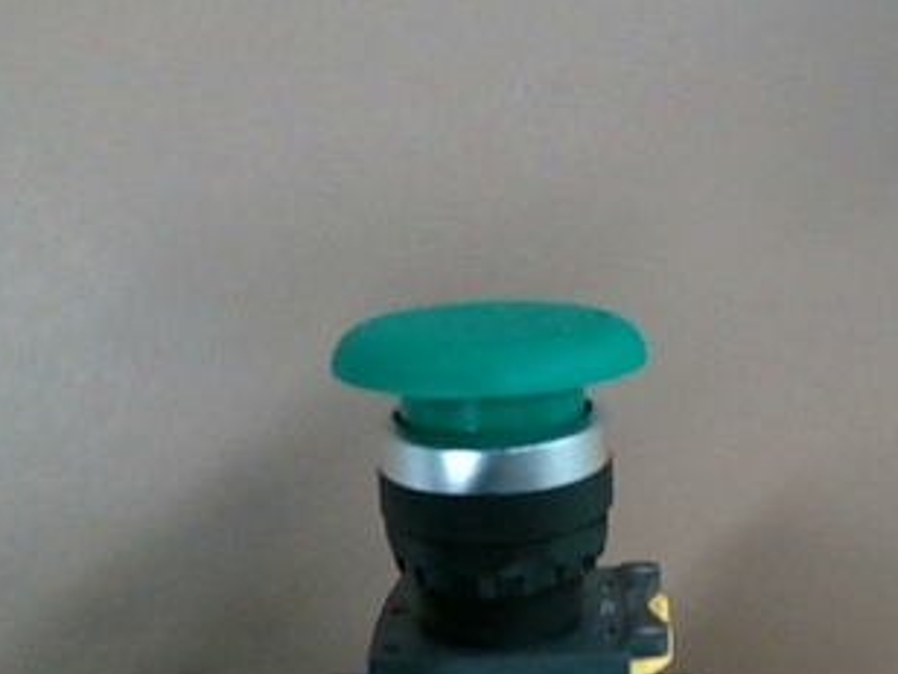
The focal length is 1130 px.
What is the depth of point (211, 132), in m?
0.32
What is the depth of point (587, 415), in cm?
13.8
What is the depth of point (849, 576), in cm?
36.9
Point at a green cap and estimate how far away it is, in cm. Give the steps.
Pixel: (479, 374)
Endpoints: (333, 373), (631, 373)
Size in pixels = 631 - 333 = 298 px
Real size ≈ 3.6 cm
Distance from the camera = focal length · real size / size in pixels = 1130 · 3.6 / 298 = 13.7 cm
